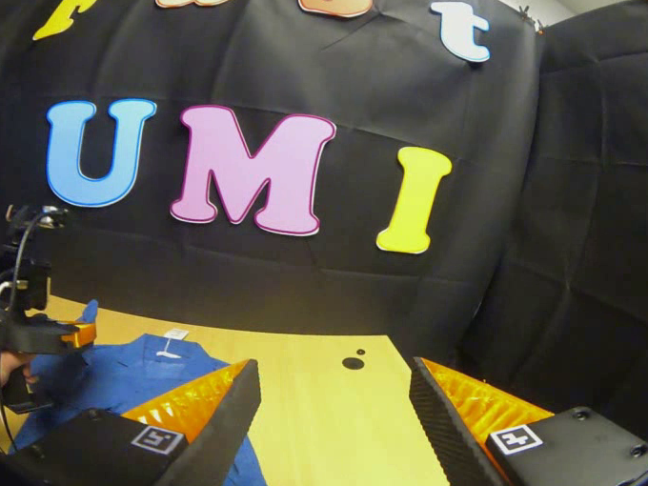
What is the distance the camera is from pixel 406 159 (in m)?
0.69

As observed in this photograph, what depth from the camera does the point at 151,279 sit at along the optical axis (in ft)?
2.26

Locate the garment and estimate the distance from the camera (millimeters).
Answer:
(145, 371), 485 millimeters

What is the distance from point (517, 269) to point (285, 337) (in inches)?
27.58

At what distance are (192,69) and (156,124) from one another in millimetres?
170

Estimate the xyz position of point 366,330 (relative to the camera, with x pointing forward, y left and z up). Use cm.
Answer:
(84.5, -12.2, -28.9)

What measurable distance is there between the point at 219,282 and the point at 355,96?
604 mm

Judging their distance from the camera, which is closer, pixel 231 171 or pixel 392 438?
pixel 392 438

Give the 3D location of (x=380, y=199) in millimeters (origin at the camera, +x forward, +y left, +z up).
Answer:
(715, -137, 118)

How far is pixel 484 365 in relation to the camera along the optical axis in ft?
2.66

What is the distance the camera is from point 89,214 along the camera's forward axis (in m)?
0.60

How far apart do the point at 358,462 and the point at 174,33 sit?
42.50 inches

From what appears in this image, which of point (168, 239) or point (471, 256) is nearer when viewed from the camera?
point (168, 239)

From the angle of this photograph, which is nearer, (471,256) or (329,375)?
(329,375)

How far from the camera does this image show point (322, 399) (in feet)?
1.75

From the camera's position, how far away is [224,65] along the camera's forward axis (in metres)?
0.56

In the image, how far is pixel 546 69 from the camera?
60.2 cm

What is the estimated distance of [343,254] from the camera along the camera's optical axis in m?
0.75
